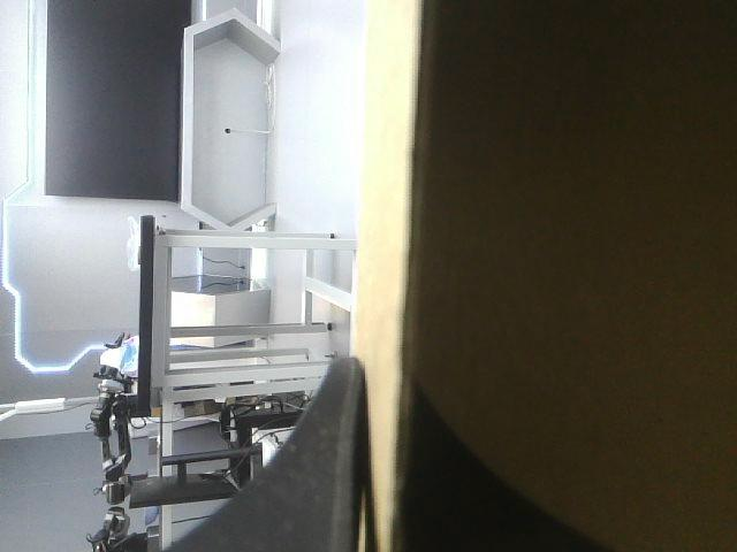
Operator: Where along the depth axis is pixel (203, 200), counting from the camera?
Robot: 562 cm.
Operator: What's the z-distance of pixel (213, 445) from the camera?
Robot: 287 cm or so.
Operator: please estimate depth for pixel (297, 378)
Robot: Depth: 290 cm.
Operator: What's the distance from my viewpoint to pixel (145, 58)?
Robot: I'd estimate 552 cm.
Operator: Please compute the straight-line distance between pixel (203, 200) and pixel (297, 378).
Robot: roughly 320 cm
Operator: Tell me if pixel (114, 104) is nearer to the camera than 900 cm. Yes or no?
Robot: yes
